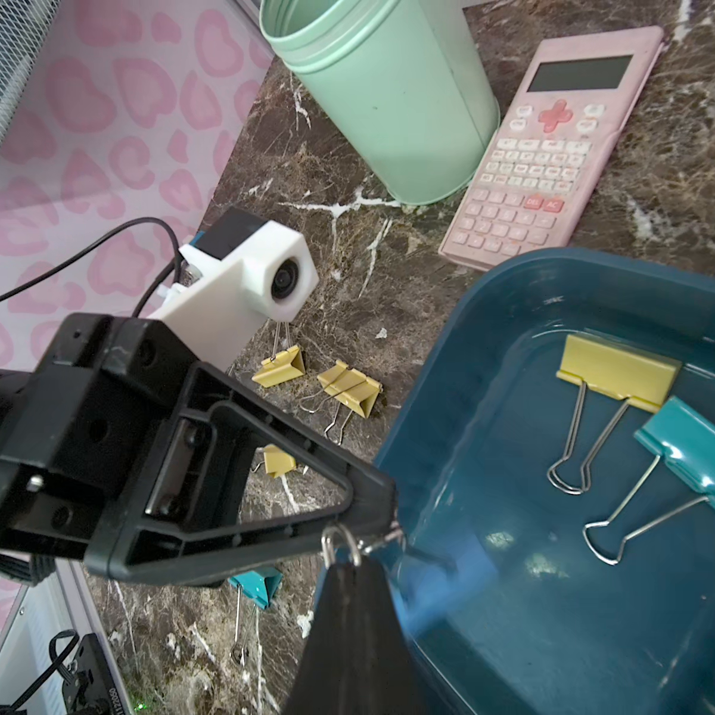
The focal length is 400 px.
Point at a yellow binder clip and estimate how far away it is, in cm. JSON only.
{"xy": [627, 373], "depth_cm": 21.1}
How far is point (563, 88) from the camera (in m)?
0.271
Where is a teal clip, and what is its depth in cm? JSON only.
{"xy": [706, 457], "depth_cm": 18.3}
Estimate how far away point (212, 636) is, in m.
0.359
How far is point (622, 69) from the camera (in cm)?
25.2
